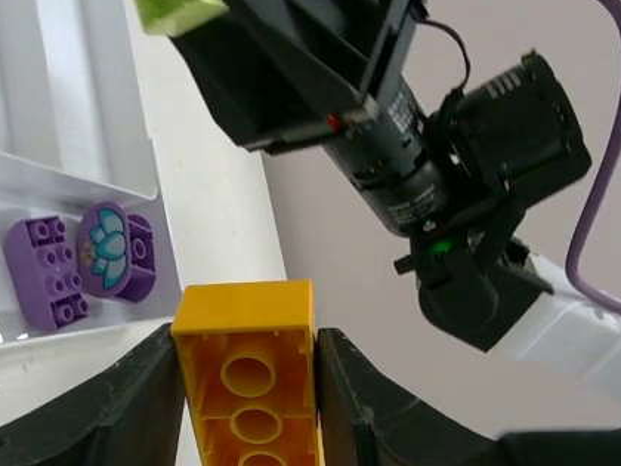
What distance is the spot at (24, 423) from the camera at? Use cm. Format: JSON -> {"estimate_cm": 8.0}
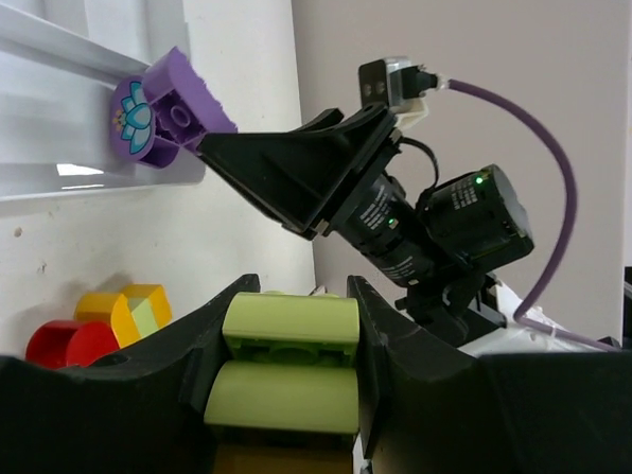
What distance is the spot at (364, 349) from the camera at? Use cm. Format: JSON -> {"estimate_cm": 9.8}
